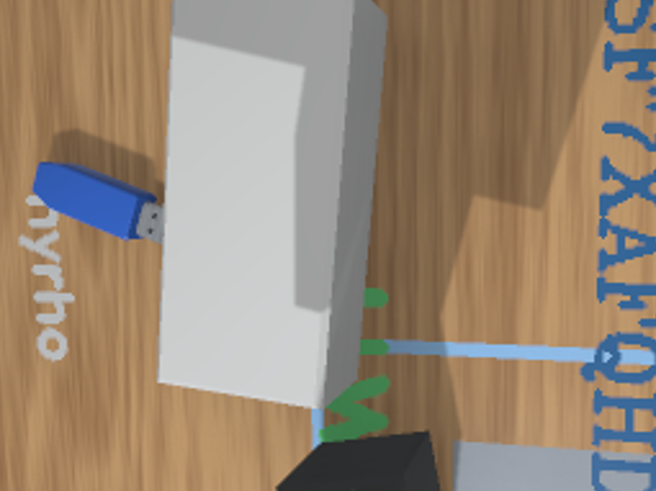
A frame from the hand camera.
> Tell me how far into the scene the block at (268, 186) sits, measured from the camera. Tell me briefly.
13.0 centimetres, roughly.
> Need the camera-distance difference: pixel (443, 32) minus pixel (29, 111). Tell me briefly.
Close to -3.7 centimetres.
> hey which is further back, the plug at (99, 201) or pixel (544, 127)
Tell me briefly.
the plug at (99, 201)
